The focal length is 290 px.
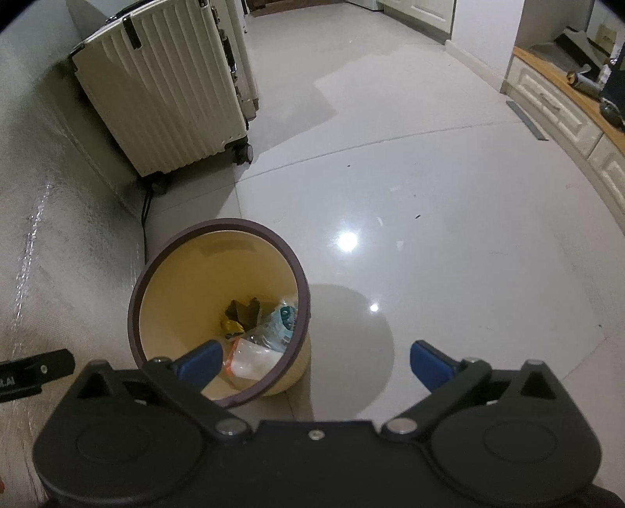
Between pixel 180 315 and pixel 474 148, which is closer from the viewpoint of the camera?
pixel 180 315

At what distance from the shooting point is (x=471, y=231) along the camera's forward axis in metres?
0.638

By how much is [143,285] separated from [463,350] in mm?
585

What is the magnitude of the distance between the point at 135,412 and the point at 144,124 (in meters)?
0.771

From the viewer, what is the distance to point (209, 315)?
1.700ft

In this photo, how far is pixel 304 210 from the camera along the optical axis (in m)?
0.702

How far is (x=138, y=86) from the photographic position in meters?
0.473

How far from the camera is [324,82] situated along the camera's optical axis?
3.211 feet

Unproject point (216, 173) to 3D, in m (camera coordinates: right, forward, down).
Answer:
(-0.305, 0.791, -0.293)

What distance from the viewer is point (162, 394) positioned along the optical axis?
0.226 ft

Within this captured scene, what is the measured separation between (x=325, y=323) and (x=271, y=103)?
82.9 centimetres

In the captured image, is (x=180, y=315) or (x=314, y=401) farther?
(x=314, y=401)

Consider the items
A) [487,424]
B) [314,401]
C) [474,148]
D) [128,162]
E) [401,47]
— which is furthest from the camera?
[401,47]

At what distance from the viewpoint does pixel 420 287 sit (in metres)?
0.591

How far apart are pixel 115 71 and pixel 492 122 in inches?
46.03

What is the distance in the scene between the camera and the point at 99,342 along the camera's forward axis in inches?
15.34

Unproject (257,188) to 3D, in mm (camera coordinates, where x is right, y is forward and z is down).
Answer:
(-164, 747, -223)

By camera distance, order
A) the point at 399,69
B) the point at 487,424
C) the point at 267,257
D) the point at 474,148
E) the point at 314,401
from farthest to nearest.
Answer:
the point at 399,69 > the point at 474,148 > the point at 314,401 > the point at 267,257 > the point at 487,424

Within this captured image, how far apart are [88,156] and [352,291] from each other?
0.677 metres

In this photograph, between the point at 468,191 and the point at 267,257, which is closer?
the point at 267,257

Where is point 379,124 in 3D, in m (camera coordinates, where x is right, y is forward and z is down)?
(0.194, 0.831, -0.471)

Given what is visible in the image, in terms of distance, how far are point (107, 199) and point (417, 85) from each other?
113.2cm

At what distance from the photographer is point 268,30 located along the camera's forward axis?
141.2 centimetres
